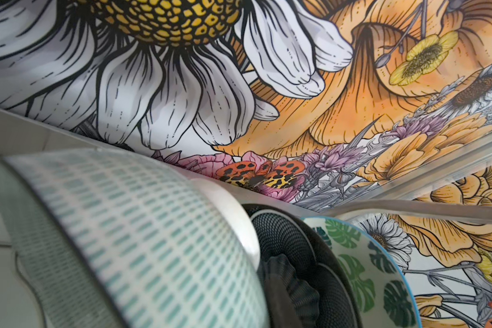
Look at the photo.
### What is the lateral distance, with direction, from the gripper tips to the floral bowl at column 383, row 296?
10.1 centimeters to the right.

### if the hand moves 2.4 centimeters straight ahead, does it still fall short of the floral bowl at column 383, row 296
Yes.

